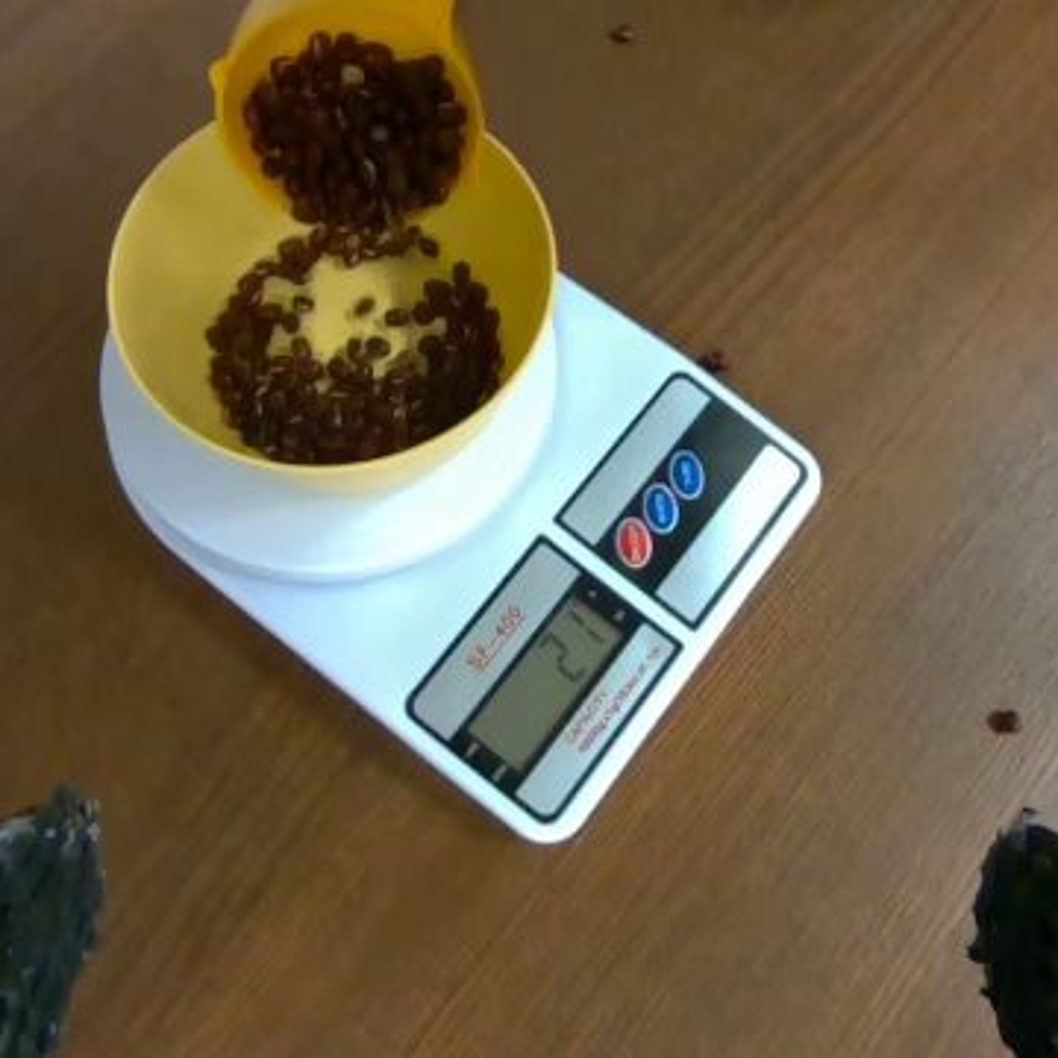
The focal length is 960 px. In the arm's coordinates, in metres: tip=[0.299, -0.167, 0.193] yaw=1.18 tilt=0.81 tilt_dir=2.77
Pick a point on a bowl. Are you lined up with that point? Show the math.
Bowl: at (204, 224)
Spot straight below the gripper: (560, 876)
Offset right in the image ≈ -0.107 m
Offset up in the image ≈ 0.180 m
Image right, in the arm's axes = (cos(yaw), sin(yaw)) = (cos(1.18), sin(1.18)) = (0.381, 0.925)
Image up, in the arm's axes = (-sin(yaw), cos(yaw)) = (-0.925, 0.381)
Move = offset right × image right + offset up × image up = -0.107 × (0.381, 0.925) + 0.180 × (-0.925, 0.381) = (-0.207, -0.030) m
New position = tip + move = (0.299, -0.167) + (-0.207, -0.030) = (0.092, -0.197) m
Distance to move = √((-0.207)² + (-0.030)²) = 0.209 m
Lined up (within 0.02 m)? 0.209 ≥ 0.02, so no
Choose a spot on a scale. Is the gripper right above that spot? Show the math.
Scale: at (509, 598)
Spot straight below the gripper: (560, 876)
Offset right in the image ≈ -0.016 m
Offset up in the image ≈ 0.080 m
Image right, in the arm's axes = (cos(yaw), sin(yaw)) = (cos(1.18), sin(1.18)) = (0.381, 0.925)
Image up, in the arm's axes = (-sin(yaw), cos(yaw)) = (-0.925, 0.381)
Move = offset right × image right + offset up × image up = -0.016 × (0.381, 0.925) + 0.080 × (-0.925, 0.381) = (-0.080, 0.016) m
New position = tip + move = (0.299, -0.167) + (-0.080, 0.016) = (0.219, -0.151) m
Distance to move = √((-0.080)² + 0.016²) = 0.082 m
Lined up (within 0.02 m)? 0.082 ≥ 0.02, so no
